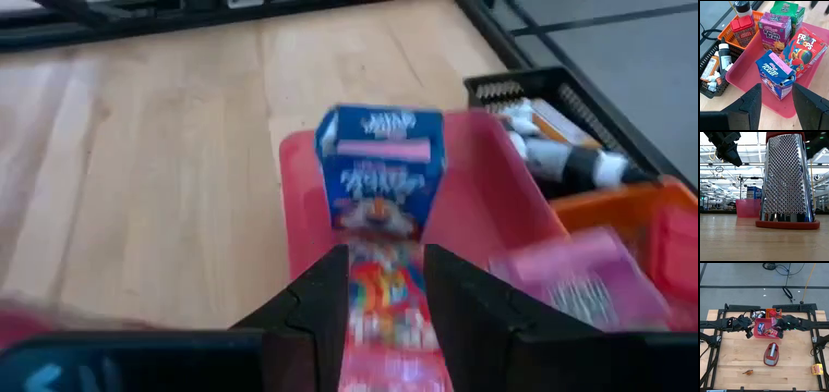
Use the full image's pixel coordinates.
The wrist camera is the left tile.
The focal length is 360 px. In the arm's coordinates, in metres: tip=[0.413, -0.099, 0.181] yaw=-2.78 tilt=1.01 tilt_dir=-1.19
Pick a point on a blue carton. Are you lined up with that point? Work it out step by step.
Blue carton: pixel (379, 164)
Going straight down, the gripper lands at: (377, 336)
Offset right in the image ≈ 0.004 m
Offset up in the image ≈ 0.092 m
Image right, in the arm's axes = (cos(yaw), sin(yaw)) = (cos(-2.78), sin(-2.78)) = (-0.935, -0.354)
Image up, in the arm's axes = (-sin(yaw), cos(yaw)) = (0.354, -0.935)
Move = offset right × image right + offset up × image up = 0.004 × (-0.935, -0.354) + 0.092 × (0.354, -0.935) = (0.029, -0.087) m
Goal = tip + move = (0.413, -0.099) + (0.029, -0.087) = (0.442, -0.186) m
Distance to move = √(0.029² + (-0.087)²) = 0.092 m
Lined up (within 0.02 m)? 0.092 ≥ 0.02, so no
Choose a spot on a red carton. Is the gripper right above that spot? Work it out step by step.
Red carton: pixel (377, 284)
Going straight down, the gripper lands at: (377, 336)
Offset right in the image ≈ 0.002 m
Offset up in the image ≈ 0.037 m
Image right, in the arm's axes = (cos(yaw), sin(yaw)) = (cos(-2.78), sin(-2.78)) = (-0.935, -0.354)
Image up, in the arm's axes = (-sin(yaw), cos(yaw)) = (0.354, -0.935)
Move = offset right × image right + offset up × image up = 0.002 × (-0.935, -0.354) + 0.037 × (0.354, -0.935) = (0.011, -0.035) m
Goal = tip + move = (0.413, -0.099) + (0.011, -0.035) = (0.424, -0.134) m
Distance to move = √(0.011² + (-0.035)²) = 0.037 m
Lined up (within 0.02 m)? 0.037 ≥ 0.02, so no
